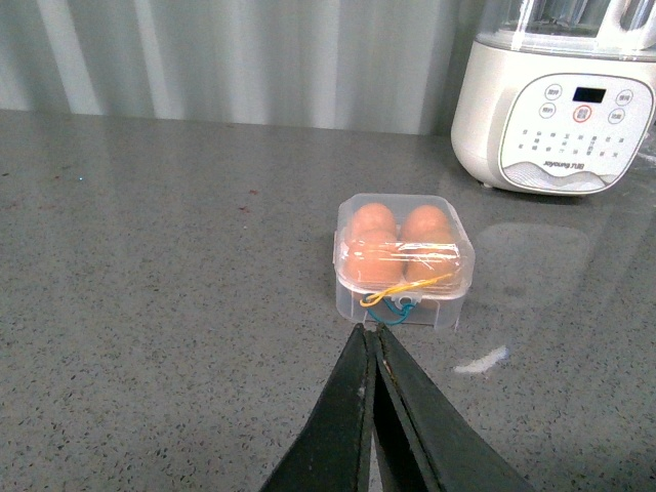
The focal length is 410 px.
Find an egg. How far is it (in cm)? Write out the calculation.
Pixel: (426, 219)
Endpoints: (401, 229), (445, 214)
Apparent size = sqrt((445 - 401)**2 + (229 - 214)**2) = 46 px
Actual size ~ 3.7 cm
Distance = focal length * actual size / apparent size = 410 * 3.7 / 46 = 33.0 cm
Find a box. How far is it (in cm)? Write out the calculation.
Pixel: (404, 251)
Endpoints: (333, 254), (473, 265)
Apparent size = sqrt((473 - 333)**2 + (265 - 254)**2) = 140 px
Actual size ~ 9.9 cm
Distance = focal length * actual size / apparent size = 410 * 9.9 / 140 = 29.0 cm
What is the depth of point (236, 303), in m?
0.312
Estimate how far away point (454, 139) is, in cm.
55.9
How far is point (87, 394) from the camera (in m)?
0.238
